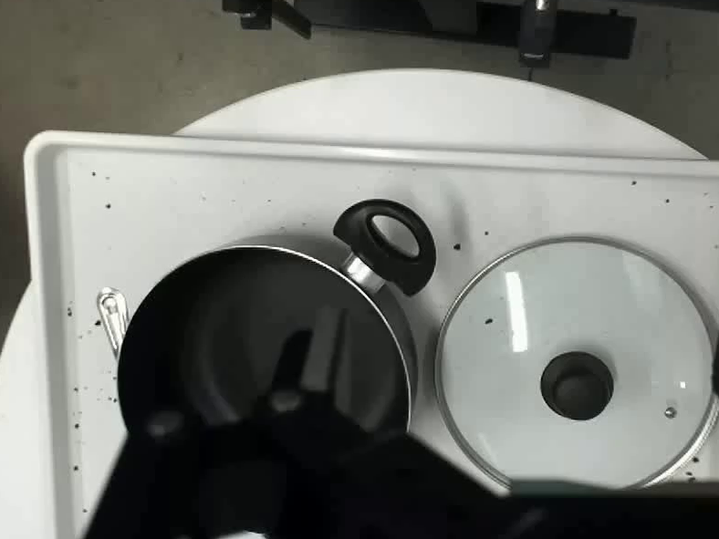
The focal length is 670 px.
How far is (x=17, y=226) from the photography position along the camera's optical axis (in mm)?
1622

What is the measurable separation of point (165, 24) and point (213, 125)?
937mm

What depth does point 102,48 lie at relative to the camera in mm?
1477

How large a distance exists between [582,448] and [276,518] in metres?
0.55

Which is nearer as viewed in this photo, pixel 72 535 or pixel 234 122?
pixel 234 122

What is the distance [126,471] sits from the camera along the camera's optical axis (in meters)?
0.10

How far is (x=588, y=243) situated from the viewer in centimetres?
56.8

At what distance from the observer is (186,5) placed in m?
1.42

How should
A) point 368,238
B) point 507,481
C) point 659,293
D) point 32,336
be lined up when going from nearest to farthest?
1. point 368,238
2. point 659,293
3. point 507,481
4. point 32,336

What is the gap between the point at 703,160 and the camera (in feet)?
1.71

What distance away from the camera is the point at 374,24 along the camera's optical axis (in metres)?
1.18

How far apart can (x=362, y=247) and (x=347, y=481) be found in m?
0.41

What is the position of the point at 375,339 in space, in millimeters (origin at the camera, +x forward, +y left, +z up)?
(633, -16, -66)

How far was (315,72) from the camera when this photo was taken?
1.38 m

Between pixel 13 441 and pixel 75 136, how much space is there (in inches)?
13.65

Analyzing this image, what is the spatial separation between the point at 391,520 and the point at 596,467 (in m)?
0.58

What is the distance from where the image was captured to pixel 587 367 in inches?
21.18

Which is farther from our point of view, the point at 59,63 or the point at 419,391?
the point at 59,63

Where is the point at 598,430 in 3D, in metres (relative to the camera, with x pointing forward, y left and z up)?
(0.599, -0.218, -0.147)

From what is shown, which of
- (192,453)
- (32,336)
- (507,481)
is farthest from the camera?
(32,336)

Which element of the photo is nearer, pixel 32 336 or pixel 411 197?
pixel 411 197

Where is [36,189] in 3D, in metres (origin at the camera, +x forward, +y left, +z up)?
(0.650, 0.302, 0.076)

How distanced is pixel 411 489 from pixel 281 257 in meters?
0.55
